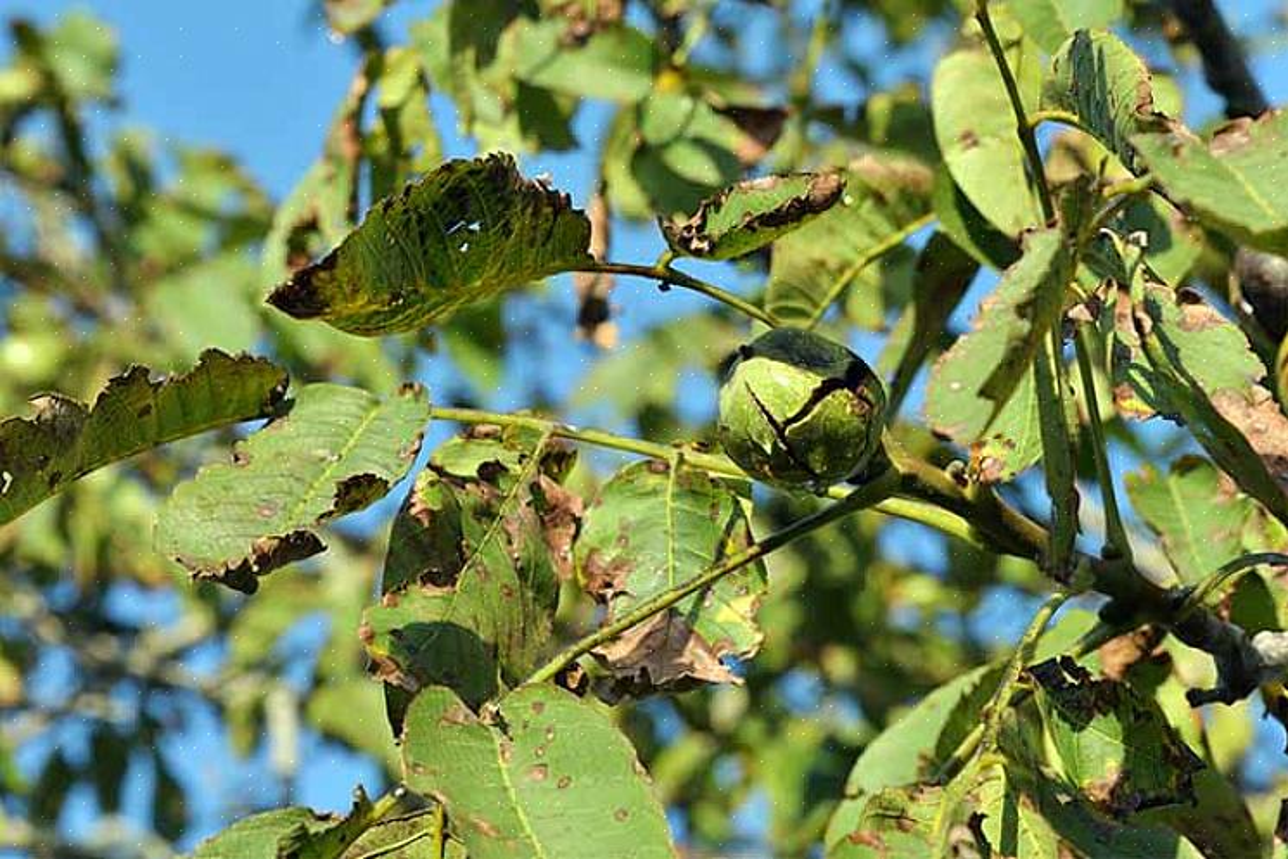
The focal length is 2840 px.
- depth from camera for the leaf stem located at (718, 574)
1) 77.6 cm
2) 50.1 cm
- 1)
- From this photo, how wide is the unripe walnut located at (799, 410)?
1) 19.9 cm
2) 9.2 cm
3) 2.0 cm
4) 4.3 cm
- 4)
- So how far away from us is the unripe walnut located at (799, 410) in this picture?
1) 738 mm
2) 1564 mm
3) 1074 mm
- 1)
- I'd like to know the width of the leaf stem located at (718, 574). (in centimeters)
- 0.3 cm
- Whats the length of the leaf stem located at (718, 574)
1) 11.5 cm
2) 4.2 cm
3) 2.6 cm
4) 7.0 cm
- 1)
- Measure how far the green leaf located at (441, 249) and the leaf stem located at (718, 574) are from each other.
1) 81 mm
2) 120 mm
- 2)
